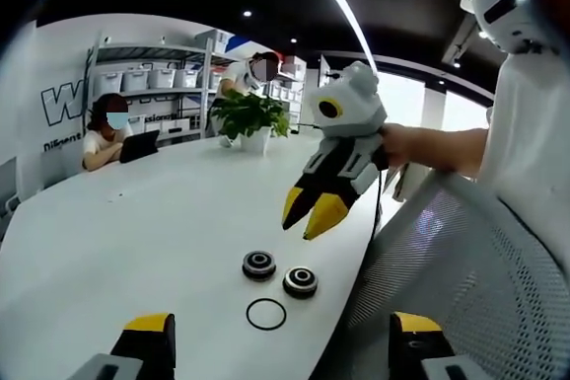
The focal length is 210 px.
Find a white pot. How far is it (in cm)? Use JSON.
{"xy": [255, 144], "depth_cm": 91.3}
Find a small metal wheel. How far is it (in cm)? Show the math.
Location: (299, 281)
Opposite edges: (283, 282), (317, 282)
Apparent span = 317 − 283 = 34 px
Physical span ≈ 4.1 cm
Distance = focal length × physical span ÷ apparent span = 210 × 4.1 ÷ 34 = 25.3 cm
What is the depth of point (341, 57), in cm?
433.8
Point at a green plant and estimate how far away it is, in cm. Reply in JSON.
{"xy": [247, 114], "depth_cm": 81.1}
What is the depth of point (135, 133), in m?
1.69
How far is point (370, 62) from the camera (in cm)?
367.3
